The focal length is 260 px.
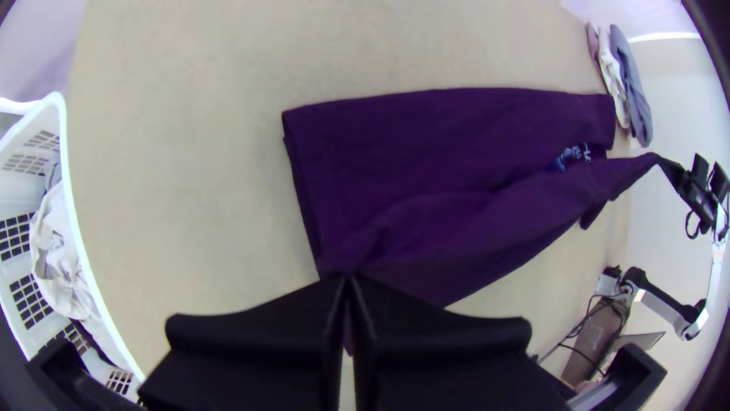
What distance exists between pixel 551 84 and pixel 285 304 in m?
0.460

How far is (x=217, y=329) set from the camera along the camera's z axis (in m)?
0.041

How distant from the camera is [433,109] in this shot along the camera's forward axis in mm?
223

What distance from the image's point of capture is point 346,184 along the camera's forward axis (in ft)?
0.677

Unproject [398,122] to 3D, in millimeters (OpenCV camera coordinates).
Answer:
(43, -73, 206)

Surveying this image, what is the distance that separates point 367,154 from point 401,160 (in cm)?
2.9

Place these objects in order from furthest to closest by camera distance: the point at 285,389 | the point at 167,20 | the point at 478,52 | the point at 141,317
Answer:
the point at 478,52 > the point at 141,317 > the point at 167,20 > the point at 285,389

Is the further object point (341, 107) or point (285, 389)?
point (341, 107)

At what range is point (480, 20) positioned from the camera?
0.779ft

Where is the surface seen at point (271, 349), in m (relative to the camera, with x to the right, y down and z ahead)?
(-0.013, 0.024, 0.039)

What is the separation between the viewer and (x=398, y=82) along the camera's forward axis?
0.225 meters

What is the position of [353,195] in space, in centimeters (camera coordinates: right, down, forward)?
(0.5, -1.2, 20.9)

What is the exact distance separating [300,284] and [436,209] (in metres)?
0.139

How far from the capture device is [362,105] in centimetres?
20.3

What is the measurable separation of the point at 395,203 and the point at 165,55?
25.5 centimetres

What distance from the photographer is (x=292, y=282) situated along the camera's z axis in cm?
22.7

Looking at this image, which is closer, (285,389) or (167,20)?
(285,389)

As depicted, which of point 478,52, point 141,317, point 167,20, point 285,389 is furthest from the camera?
point 478,52

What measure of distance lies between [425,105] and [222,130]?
0.181 m

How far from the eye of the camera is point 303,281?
0.752 ft

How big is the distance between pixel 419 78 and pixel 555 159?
0.197m

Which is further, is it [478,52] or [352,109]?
[478,52]

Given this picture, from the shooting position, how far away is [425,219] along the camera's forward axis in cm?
22.0
